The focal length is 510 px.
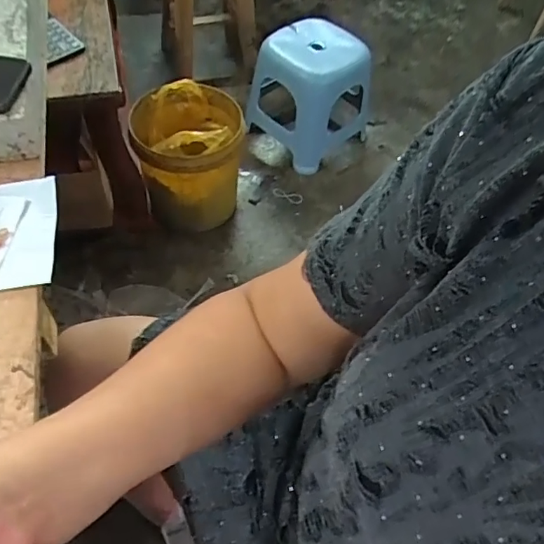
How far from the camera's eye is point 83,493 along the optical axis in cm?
27.4

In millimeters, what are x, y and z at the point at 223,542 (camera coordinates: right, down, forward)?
(-46, 255, 482)

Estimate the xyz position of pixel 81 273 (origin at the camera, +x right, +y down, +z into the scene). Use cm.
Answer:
(-47.1, 0.4, 126.6)

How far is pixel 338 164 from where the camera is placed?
158.5 cm

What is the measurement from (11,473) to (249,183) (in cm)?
128.9

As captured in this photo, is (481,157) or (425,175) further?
(425,175)

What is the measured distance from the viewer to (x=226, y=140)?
118.3cm

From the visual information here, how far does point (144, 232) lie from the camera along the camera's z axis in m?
1.313

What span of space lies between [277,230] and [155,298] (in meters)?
0.380

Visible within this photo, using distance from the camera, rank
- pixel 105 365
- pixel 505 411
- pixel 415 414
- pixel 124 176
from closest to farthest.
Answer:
pixel 505 411 < pixel 415 414 < pixel 105 365 < pixel 124 176

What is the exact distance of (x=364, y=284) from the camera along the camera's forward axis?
0.302 metres

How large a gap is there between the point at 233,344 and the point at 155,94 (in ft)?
3.524

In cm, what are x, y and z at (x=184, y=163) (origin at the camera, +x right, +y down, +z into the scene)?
(-19.9, -24.7, 116.5)

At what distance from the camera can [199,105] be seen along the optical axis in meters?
1.321

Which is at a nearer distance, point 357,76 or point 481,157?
point 481,157

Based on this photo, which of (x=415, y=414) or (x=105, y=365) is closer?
(x=415, y=414)

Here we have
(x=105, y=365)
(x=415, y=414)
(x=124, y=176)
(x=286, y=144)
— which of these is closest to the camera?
(x=415, y=414)

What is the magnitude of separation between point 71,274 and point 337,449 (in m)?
1.099

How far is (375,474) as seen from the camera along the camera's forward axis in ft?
0.865

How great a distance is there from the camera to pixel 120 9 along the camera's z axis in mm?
1929

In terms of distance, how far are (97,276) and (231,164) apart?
43.6cm

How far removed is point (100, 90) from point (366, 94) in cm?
85.4

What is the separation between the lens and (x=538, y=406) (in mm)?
217
